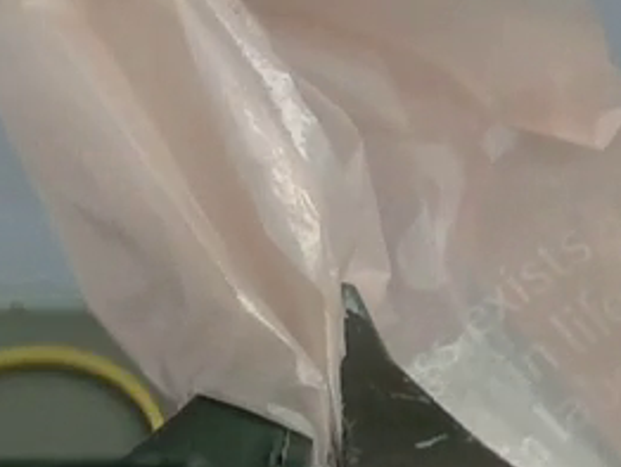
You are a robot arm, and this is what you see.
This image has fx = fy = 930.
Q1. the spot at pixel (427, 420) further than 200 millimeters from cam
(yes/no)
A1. No

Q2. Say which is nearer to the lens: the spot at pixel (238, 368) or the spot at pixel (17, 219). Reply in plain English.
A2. Between the spot at pixel (238, 368) and the spot at pixel (17, 219), the one closer to the camera is the spot at pixel (238, 368).

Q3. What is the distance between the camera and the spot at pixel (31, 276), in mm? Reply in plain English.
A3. Seen from the camera, the spot at pixel (31, 276) lies at a depth of 888 millimeters.

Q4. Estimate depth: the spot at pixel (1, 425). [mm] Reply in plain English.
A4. In camera coordinates, the spot at pixel (1, 425) has a depth of 767 millimeters.

